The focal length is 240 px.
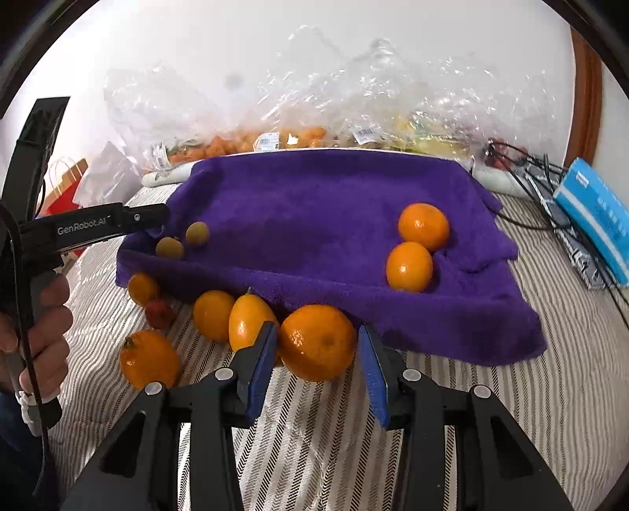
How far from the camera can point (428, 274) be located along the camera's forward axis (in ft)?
0.47

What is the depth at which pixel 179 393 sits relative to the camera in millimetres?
66

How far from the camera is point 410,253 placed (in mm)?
149

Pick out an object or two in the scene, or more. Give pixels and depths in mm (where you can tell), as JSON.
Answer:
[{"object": "red fruit", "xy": [159, 313], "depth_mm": 156}, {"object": "blue packet", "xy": [598, 224]}, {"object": "red paper bag", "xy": [67, 185]}, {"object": "large orange", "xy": [317, 342], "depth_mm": 102}, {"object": "purple towel", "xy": [315, 220], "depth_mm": 228}]

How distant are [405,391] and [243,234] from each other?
0.20m

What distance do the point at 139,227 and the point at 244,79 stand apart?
340 millimetres

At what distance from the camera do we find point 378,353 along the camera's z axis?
91mm

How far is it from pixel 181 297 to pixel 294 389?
4.88 inches

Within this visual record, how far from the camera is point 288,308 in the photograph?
0.475 ft

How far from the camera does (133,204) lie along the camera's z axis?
0.36m

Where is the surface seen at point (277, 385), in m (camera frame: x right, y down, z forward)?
(-0.025, 0.070, 0.131)

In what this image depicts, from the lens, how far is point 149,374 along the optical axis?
111mm

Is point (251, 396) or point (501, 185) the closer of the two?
point (251, 396)

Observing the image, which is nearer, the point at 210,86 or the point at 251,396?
the point at 251,396

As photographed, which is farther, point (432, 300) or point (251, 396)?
point (432, 300)

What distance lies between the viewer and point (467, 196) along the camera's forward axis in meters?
0.19

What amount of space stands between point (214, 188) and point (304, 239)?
0.17 meters

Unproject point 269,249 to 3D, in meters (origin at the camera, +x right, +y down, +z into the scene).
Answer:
(-0.043, -0.016, 0.208)
